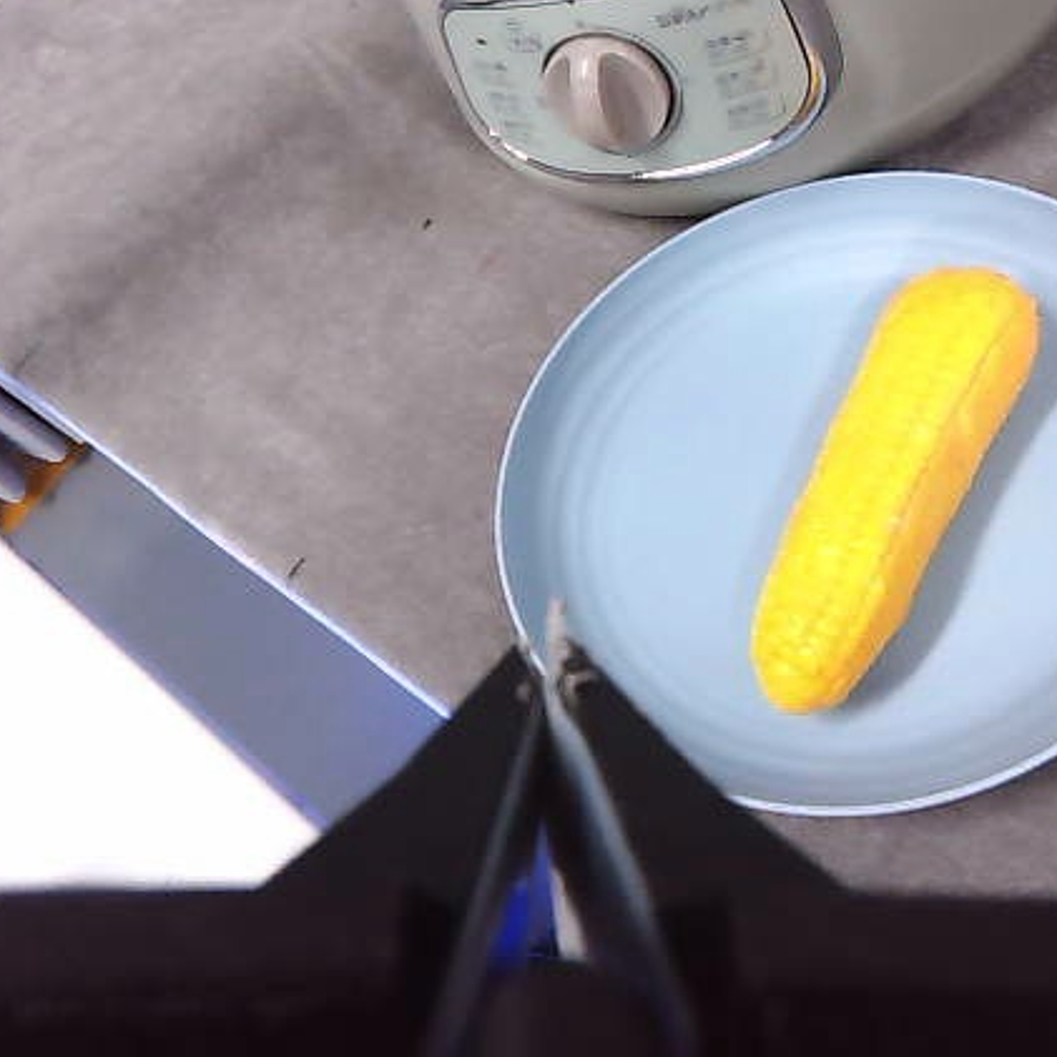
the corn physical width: 3.7 centimeters.
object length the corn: 12.8 centimeters.
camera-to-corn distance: 29.5 centimeters.
